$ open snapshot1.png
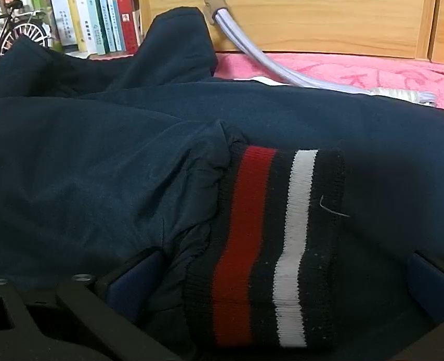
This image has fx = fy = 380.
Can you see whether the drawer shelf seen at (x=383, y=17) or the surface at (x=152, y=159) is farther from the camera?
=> The drawer shelf seen at (x=383, y=17), by depth.
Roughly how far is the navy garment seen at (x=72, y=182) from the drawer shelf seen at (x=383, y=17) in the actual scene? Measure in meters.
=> Straight line: 0.261 meters.
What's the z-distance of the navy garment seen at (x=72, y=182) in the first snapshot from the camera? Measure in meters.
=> Looks like 0.167 meters.
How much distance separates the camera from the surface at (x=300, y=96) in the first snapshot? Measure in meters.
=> About 0.191 meters.
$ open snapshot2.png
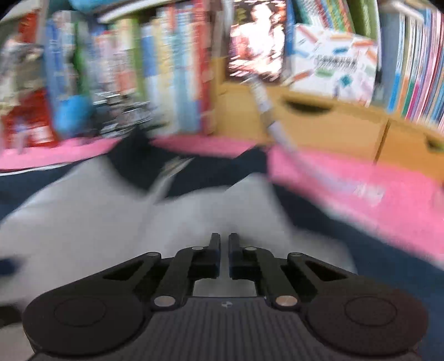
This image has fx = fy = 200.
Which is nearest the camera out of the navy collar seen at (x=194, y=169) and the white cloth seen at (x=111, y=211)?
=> The white cloth is nearer.
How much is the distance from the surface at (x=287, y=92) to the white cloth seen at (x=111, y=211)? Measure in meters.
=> ~0.258 meters
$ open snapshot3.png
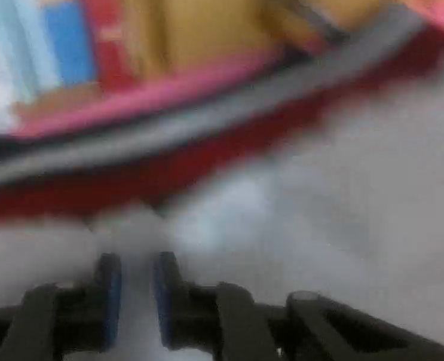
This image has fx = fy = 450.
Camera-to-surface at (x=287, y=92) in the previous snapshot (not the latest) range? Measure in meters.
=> Approximately 0.254 meters.
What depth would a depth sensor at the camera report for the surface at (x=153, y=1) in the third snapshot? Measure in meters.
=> Its depth is about 0.235 meters.
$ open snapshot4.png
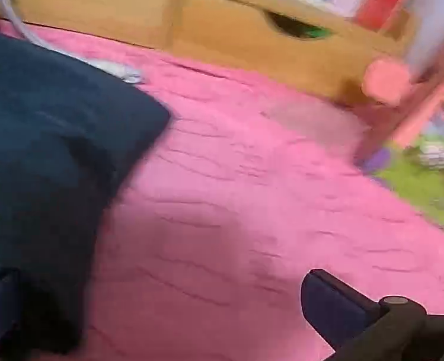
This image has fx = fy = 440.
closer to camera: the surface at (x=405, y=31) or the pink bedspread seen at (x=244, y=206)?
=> The pink bedspread seen at (x=244, y=206) is nearer.
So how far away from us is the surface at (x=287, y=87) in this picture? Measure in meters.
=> It's about 0.446 meters away.
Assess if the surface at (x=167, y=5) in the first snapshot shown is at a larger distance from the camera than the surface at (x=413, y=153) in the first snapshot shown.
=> Yes.
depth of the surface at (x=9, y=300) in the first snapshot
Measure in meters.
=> It's roughly 0.076 meters from the lens.
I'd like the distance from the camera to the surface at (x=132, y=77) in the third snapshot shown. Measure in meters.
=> 0.262 meters.
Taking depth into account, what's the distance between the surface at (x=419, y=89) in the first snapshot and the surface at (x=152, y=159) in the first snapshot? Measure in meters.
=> I get 0.194 meters.
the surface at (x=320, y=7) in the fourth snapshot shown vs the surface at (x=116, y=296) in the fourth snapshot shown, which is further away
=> Probably the surface at (x=320, y=7) in the fourth snapshot shown.
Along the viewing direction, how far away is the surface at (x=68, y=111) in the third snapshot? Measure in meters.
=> The depth is 0.251 meters.
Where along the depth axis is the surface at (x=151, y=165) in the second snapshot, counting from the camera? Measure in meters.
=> 0.247 meters, roughly.
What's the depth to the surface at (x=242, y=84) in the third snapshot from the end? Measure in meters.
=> 0.266 meters, roughly.
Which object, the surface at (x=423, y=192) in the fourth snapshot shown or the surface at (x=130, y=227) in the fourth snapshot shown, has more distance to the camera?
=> It would be the surface at (x=423, y=192) in the fourth snapshot shown.
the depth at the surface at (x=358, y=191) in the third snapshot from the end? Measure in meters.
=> Depth: 0.224 meters.
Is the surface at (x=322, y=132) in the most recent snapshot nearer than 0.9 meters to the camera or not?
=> Yes.
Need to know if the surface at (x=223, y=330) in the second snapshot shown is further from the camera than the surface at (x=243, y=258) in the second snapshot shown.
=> No.
